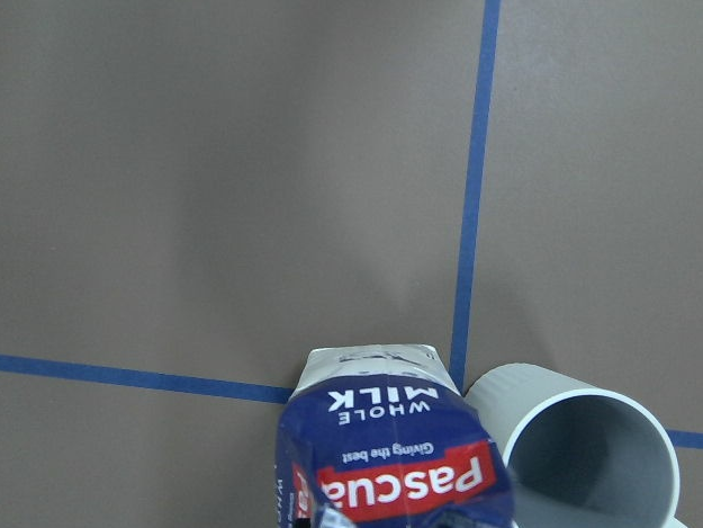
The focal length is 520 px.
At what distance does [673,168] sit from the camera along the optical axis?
33.0 cm

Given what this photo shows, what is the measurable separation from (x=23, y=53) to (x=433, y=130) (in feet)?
0.84

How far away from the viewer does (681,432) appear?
325mm

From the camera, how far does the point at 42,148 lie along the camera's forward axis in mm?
318

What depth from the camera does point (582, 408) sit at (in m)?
0.29

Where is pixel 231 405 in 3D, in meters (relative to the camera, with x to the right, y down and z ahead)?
(-0.073, 0.085, 0.316)

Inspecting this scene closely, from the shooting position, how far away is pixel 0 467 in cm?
31.0

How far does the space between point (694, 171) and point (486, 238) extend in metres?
0.14

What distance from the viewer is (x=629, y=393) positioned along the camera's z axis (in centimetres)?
32.4

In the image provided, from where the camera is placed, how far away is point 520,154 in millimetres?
327

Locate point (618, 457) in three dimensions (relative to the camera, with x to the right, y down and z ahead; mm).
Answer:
(139, 101, 271)

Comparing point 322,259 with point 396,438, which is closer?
point 396,438

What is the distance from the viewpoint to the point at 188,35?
0.32m

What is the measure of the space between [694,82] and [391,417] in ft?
1.02

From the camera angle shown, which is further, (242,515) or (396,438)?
(242,515)

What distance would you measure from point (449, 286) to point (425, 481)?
7.07 inches

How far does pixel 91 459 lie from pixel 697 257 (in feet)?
1.29

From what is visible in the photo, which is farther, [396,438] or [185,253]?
[185,253]

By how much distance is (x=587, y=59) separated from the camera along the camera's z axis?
1.085 ft

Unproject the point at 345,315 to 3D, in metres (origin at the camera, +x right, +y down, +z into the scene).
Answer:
(-0.003, 0.032, 0.320)

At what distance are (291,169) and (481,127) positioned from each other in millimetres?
121
